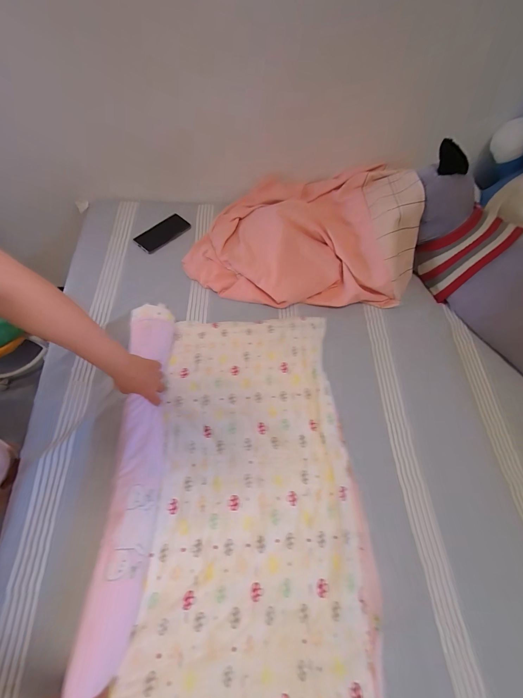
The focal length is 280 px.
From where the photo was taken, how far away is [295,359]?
0.67 m

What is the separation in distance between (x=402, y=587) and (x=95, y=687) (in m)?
0.51

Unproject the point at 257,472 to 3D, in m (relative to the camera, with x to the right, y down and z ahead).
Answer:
(-0.009, 0.248, 0.561)

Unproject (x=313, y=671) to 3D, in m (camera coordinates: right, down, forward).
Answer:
(0.082, 0.508, 0.440)

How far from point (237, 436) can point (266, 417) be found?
74 mm

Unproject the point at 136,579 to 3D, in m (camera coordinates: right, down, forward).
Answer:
(-0.195, 0.358, 0.434)

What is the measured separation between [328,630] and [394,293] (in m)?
0.72

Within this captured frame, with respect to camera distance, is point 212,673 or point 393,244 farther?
point 393,244

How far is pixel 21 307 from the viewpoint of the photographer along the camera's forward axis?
0.33 metres

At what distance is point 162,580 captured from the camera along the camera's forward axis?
1.543 feet

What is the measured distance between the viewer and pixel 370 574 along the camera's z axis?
0.51 metres

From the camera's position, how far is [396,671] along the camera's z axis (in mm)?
487

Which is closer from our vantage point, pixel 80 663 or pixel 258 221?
pixel 80 663

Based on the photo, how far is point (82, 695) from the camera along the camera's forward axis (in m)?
0.36

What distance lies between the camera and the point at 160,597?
1.506 ft

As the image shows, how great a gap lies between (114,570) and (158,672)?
169 mm

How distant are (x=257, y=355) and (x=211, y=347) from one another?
0.11m

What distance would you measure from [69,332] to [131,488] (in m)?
0.28

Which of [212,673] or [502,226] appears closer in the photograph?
[212,673]

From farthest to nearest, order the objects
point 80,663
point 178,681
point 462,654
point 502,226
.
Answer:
1. point 502,226
2. point 462,654
3. point 178,681
4. point 80,663

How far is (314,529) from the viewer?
0.52 meters

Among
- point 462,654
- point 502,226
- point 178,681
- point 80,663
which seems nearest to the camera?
point 80,663

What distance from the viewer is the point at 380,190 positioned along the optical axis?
0.78 metres
